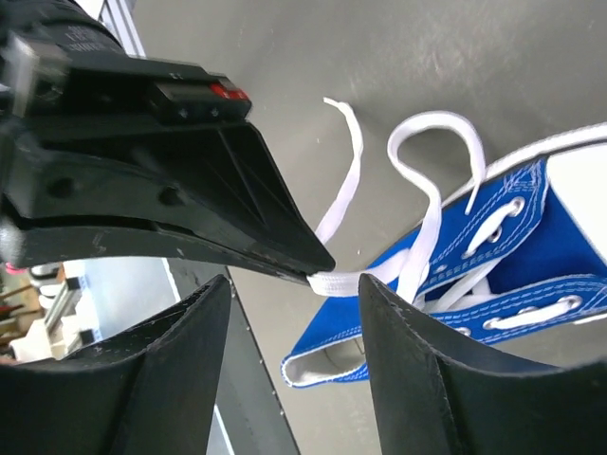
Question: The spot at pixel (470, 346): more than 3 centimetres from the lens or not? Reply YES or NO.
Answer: YES

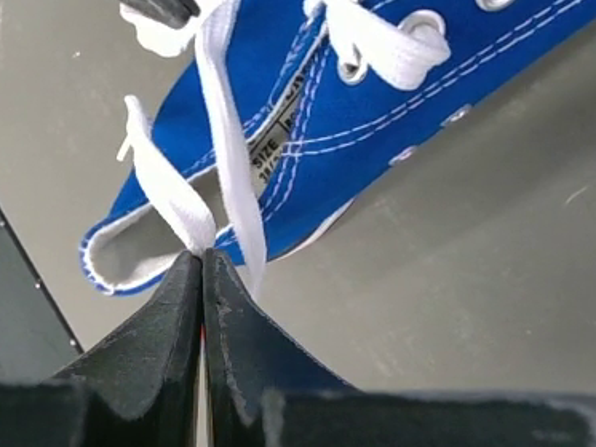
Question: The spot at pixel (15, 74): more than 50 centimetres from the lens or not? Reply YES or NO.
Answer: NO

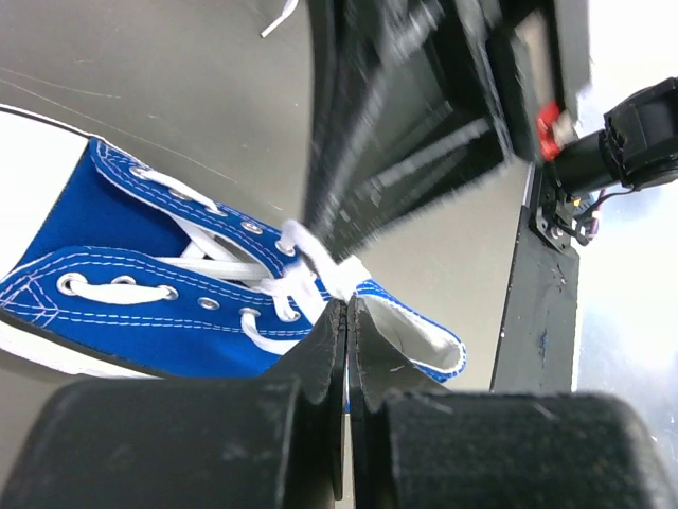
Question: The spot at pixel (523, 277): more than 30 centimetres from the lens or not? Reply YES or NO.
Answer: YES

